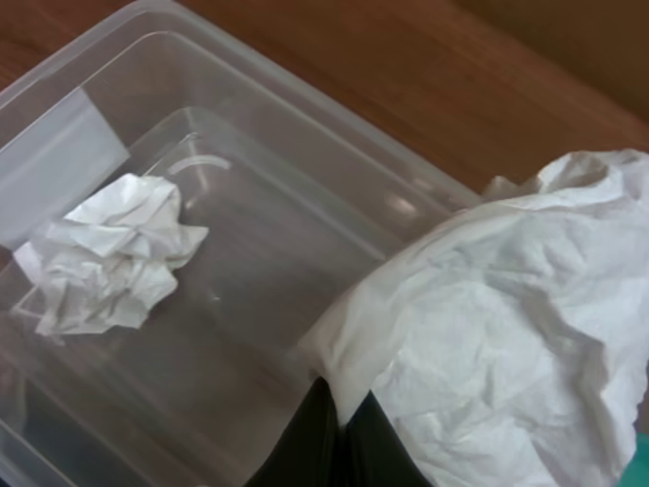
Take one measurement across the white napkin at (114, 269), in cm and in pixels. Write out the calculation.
Real size ≈ 7.3 cm
Edge pixels: (76, 208), (145, 318)
Apparent size = sqrt((145 - 76)^2 + (318 - 208)^2) = 130 px
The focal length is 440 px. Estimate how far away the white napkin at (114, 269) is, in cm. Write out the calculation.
Distance from the camera = focal length * real size / apparent size = 440 * 7.3 / 130 = 24.7 cm
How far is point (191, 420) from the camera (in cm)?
24.4
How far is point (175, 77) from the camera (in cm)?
25.9
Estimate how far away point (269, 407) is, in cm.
25.0
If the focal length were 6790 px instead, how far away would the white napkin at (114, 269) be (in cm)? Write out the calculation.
Distance from the camera = focal length * real size / apparent size = 6790 * 7.3 / 130 = 381.3 cm
